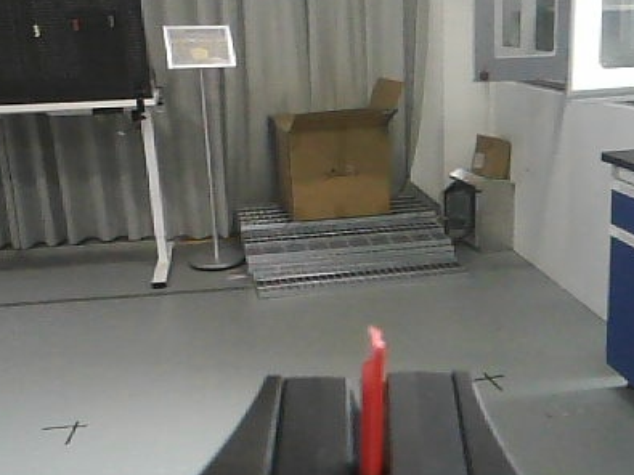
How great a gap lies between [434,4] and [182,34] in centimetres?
132.2

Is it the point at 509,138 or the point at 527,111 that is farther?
the point at 509,138

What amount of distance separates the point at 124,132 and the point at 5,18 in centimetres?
85.9

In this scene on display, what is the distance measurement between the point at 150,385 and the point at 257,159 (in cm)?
189.5

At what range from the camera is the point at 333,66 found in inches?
164.00

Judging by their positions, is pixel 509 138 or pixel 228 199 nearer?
pixel 509 138

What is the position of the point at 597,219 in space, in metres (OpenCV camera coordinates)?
(1.083, -0.071, 3.000)

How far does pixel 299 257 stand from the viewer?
351.9 centimetres

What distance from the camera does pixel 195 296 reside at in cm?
340.9

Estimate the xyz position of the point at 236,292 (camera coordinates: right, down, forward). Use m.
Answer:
(-0.342, 0.237, 3.410)

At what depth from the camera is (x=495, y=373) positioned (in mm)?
2574

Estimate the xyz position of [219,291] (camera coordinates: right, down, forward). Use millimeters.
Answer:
(-420, 232, 3442)

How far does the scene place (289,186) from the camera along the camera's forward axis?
12.338 feet

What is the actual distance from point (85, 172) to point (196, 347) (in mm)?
1534

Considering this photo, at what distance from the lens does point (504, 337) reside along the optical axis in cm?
285.0

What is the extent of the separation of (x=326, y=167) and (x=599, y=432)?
6.157 ft

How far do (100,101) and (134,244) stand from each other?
999mm

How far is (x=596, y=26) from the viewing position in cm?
220.3

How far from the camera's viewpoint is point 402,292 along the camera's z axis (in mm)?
3329

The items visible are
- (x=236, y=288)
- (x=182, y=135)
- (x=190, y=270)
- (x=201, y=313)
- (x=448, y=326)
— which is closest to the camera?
(x=448, y=326)

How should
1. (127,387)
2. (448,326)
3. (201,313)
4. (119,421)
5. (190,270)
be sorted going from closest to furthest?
(119,421) < (127,387) < (448,326) < (201,313) < (190,270)

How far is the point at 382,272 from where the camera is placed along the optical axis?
3.58m
